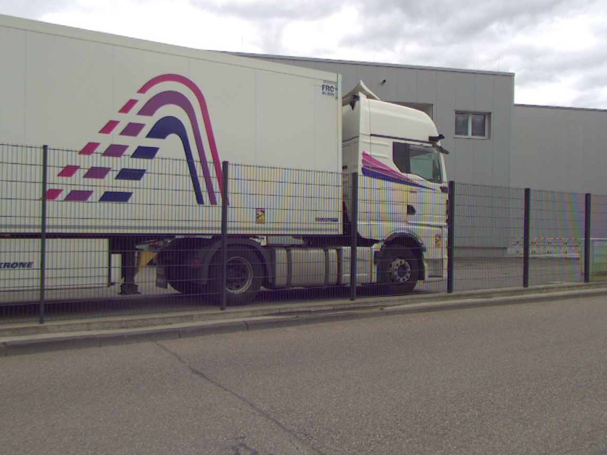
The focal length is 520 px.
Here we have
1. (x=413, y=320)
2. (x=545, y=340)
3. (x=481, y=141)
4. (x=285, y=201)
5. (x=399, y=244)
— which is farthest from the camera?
(x=481, y=141)

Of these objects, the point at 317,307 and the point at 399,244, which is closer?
the point at 317,307

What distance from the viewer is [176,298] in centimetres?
877

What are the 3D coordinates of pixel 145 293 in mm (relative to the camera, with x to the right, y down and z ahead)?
(-2711, 1104, 8686)

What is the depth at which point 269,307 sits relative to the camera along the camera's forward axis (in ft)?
26.0

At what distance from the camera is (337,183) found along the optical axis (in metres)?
9.84

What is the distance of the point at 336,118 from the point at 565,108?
109 feet

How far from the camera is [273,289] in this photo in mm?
10325

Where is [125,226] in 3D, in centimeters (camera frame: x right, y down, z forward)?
(-270, -2, 761)

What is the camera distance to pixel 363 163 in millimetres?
10124

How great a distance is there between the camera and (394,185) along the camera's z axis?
1050cm

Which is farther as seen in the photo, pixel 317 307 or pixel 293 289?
pixel 293 289

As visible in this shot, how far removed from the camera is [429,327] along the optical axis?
25.2 feet

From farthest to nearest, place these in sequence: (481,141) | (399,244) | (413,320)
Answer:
(481,141) > (399,244) > (413,320)

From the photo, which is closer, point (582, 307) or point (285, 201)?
point (285, 201)

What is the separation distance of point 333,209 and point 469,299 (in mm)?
3051

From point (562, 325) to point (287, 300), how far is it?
4.15 metres

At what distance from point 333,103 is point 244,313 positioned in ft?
14.0

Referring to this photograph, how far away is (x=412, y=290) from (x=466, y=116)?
2057 centimetres

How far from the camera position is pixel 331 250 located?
965 cm

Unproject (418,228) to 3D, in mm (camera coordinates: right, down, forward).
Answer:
(2294, 4, 10843)

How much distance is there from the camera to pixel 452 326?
7.88 m

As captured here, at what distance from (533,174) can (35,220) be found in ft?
118
